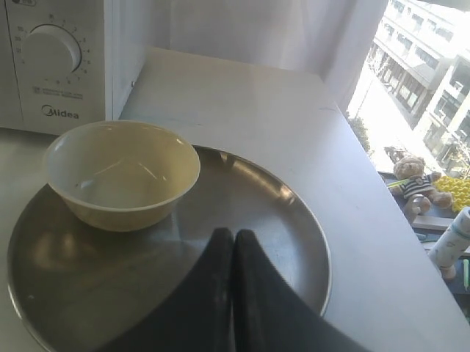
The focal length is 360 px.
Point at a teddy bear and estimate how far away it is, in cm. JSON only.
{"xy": [416, 184], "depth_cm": 152.0}
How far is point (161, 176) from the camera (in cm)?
37.8
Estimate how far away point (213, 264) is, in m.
0.09
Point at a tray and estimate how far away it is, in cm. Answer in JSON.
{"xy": [279, 219], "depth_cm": 36.2}
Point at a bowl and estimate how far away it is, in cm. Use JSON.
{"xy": [120, 171], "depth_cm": 37.5}
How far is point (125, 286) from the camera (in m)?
0.27
